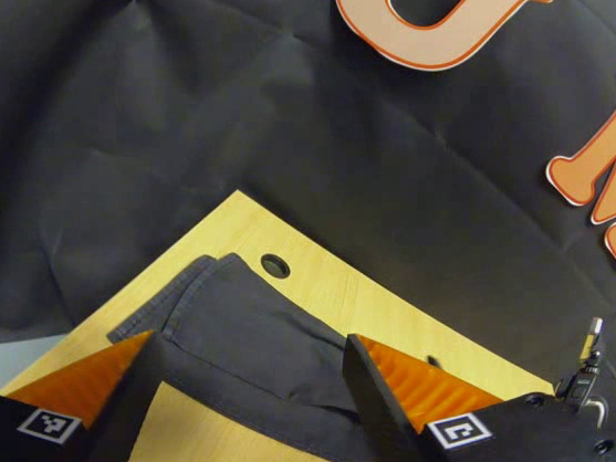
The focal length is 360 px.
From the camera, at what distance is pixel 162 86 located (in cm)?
58.4

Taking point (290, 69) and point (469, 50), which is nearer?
point (469, 50)

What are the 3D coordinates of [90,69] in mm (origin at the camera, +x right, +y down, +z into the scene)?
(-381, -321, 477)

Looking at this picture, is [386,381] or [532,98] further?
[532,98]

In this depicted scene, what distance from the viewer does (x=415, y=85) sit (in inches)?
20.96

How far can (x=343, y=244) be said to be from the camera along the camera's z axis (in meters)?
0.758

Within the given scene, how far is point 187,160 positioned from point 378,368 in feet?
2.213

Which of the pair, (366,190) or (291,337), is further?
(366,190)

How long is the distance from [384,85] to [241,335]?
1.653 ft

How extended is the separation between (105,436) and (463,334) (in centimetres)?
88.7

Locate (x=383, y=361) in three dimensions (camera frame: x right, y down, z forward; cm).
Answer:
(3.2, 6.1, 13.5)

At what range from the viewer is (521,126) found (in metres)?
0.505

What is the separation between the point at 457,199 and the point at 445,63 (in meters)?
0.277

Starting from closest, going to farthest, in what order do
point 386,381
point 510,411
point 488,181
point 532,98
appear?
point 510,411 < point 386,381 < point 532,98 < point 488,181

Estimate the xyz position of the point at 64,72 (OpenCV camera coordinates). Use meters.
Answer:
(-0.407, -0.299, 0.437)

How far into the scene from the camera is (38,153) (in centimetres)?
51.0

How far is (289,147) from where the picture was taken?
2.241 feet

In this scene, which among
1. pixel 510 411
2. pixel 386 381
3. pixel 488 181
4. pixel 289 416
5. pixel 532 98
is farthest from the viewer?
pixel 488 181

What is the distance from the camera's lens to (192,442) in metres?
0.303

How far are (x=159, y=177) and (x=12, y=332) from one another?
0.718m

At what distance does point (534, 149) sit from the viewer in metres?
0.519

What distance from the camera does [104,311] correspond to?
0.347 m

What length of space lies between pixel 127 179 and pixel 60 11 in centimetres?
42.4
